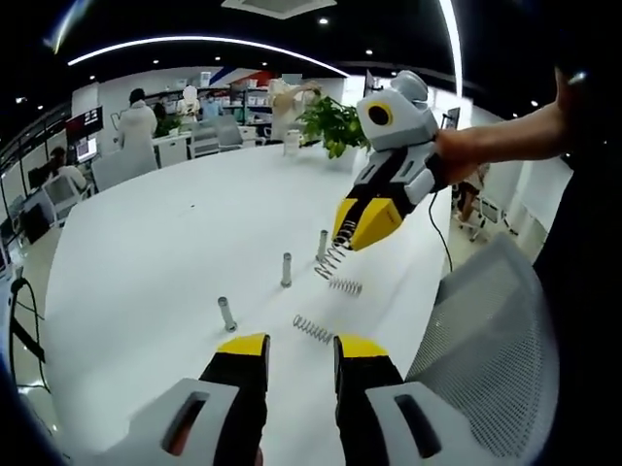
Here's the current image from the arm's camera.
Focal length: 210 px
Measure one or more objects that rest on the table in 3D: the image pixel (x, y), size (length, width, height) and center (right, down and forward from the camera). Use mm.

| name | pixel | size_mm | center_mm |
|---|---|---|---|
| metal bolt | [230, 325] | [14, 8, 59] | [-98, 99, 212] |
| metal bolt | [286, 282] | [12, 7, 56] | [-35, 58, 290] |

